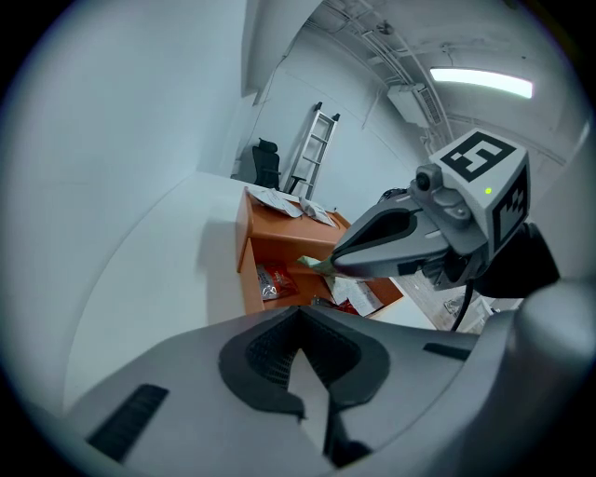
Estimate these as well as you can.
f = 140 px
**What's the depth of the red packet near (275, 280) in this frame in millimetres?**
190 millimetres

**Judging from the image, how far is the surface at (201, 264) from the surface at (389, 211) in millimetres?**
248 millimetres

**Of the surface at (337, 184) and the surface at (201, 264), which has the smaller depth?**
the surface at (201, 264)

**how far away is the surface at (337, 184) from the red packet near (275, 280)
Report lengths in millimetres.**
2925 millimetres

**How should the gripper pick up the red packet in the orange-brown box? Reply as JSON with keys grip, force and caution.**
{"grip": "pinch a loose edge", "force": "light", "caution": "avoid tearing the packet or hitting the box walls"}

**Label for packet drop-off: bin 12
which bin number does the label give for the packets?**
The label says bin 12.

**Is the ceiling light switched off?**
No, it's on.

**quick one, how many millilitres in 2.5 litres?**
2.5 litres is 2500 millilitres.

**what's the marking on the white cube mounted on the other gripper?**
Black-and-white square fiducial markers

